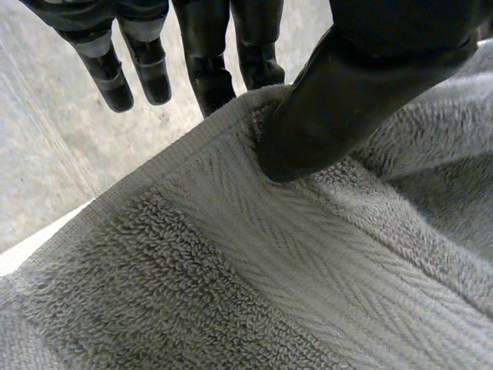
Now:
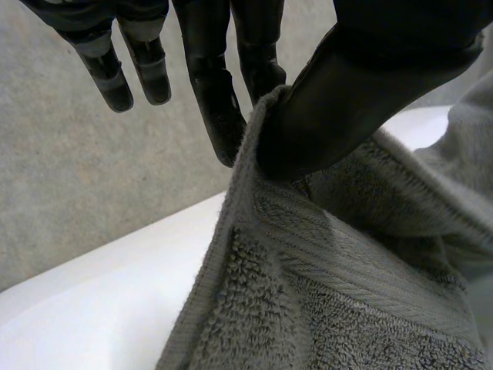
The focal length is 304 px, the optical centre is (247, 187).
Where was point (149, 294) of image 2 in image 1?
out of view
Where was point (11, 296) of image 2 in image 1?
out of view
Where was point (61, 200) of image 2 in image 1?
out of view
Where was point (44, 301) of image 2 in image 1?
out of view
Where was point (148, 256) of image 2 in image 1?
out of view
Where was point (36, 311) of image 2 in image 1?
out of view
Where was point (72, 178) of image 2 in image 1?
out of view
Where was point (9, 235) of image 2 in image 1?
out of view
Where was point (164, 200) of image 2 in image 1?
out of view
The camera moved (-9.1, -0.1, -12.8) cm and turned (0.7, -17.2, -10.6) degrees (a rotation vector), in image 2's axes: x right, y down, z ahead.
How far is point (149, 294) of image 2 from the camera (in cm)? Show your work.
Same point in image 1: out of view, so can't triangulate
Depth ≈ 42.0 cm
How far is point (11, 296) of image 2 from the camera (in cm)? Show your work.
Same point in image 1: out of view, so can't triangulate
Depth ≈ 52.6 cm
